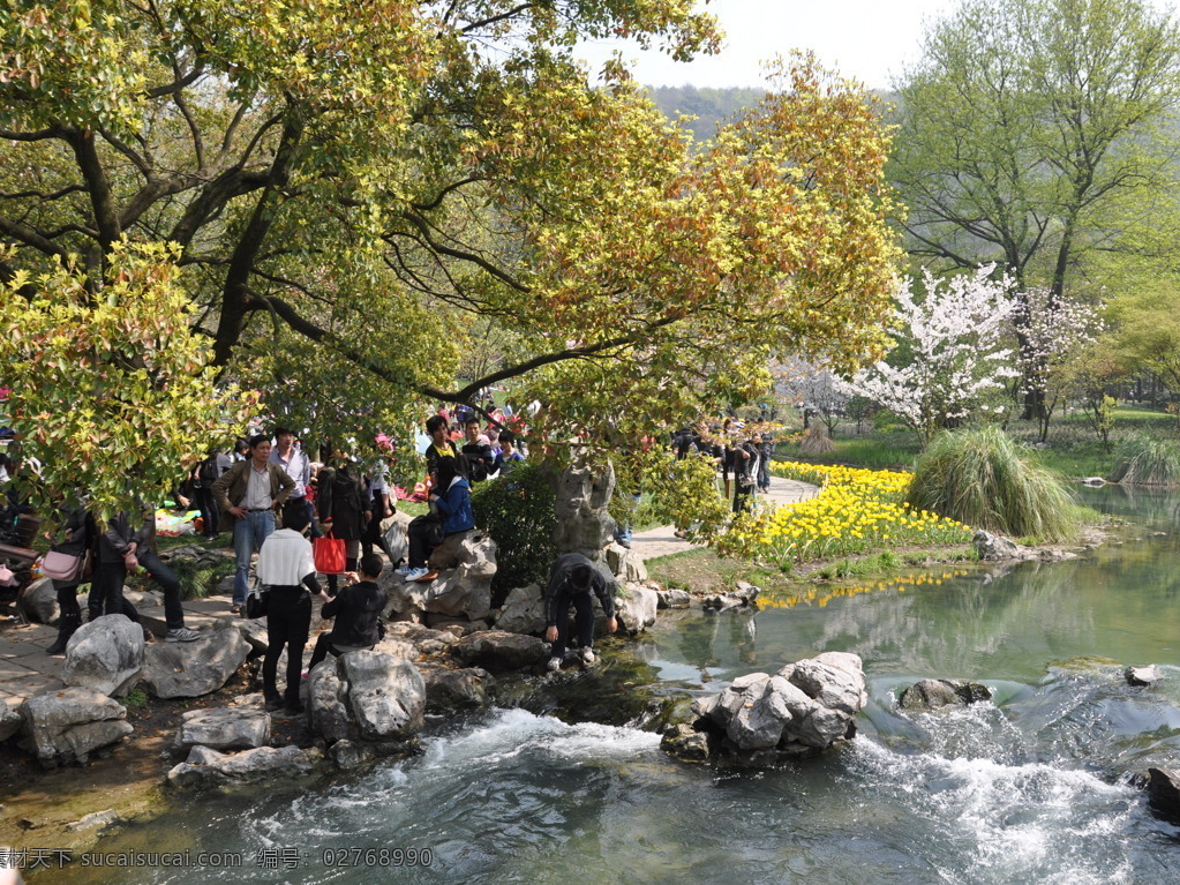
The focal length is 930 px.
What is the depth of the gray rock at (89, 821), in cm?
595.7
